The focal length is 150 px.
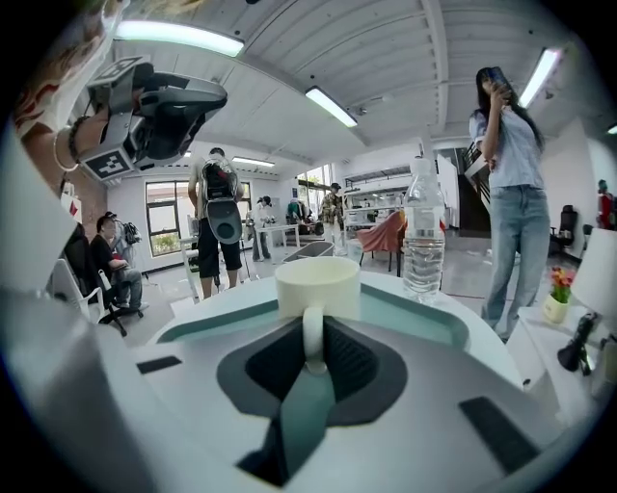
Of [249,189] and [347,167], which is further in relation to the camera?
[347,167]

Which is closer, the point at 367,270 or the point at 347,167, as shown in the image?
the point at 367,270

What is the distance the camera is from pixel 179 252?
3709 millimetres

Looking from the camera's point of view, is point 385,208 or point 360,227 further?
point 360,227

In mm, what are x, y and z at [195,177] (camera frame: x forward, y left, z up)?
(1180, 1206, 708)

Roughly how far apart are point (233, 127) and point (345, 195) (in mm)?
3059

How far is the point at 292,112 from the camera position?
85.33 inches

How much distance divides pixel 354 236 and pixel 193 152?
4.918 meters

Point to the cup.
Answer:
(317, 286)

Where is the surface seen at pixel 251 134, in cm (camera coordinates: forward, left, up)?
(269.3, 139.3, 255.5)

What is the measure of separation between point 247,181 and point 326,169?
11.861 feet

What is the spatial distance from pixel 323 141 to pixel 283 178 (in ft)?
8.392

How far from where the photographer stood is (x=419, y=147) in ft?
19.290

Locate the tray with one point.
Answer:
[424,323]

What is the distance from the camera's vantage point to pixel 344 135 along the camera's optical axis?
3.077 m

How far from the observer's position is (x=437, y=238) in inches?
6.97

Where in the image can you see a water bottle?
(424, 242)

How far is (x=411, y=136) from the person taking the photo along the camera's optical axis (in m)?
2.648

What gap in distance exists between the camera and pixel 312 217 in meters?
6.525

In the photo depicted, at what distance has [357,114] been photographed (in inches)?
74.46
